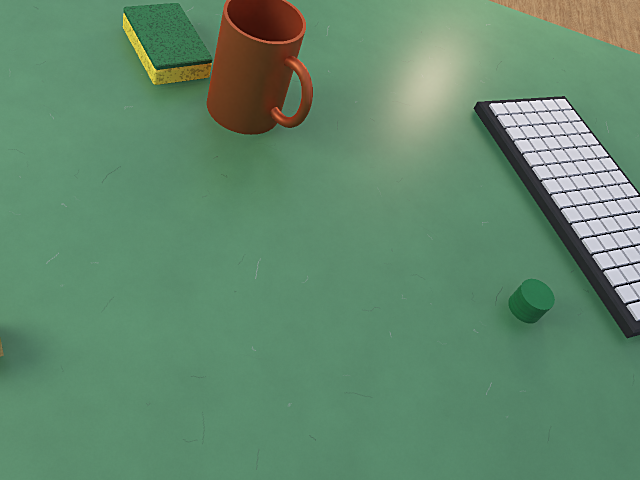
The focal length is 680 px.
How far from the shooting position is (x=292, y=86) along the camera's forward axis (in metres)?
0.709

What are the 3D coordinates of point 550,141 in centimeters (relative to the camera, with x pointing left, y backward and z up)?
(-25.2, -74.2, 10.8)

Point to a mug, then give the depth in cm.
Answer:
[258,66], 58.5 cm

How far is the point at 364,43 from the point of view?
79.0 centimetres

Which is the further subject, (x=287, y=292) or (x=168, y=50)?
(x=168, y=50)

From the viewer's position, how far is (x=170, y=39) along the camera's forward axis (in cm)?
66.2

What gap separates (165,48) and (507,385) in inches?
17.29

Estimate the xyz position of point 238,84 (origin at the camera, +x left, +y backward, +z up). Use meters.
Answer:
(0.072, -0.603, 0.138)

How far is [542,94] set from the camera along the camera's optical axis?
2.707 feet

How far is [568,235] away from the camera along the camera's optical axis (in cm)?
66.4

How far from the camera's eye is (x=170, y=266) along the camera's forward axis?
536mm

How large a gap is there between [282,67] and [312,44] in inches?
7.19

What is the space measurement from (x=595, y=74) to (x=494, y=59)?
150 mm

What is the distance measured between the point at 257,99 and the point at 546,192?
0.309 m

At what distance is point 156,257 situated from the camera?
21.16 inches

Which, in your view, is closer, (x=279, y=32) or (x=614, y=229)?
(x=279, y=32)

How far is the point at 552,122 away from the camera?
76.6 centimetres

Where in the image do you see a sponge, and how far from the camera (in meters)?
(166,43), 0.657 meters

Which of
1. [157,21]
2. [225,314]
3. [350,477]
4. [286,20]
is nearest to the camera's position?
[350,477]
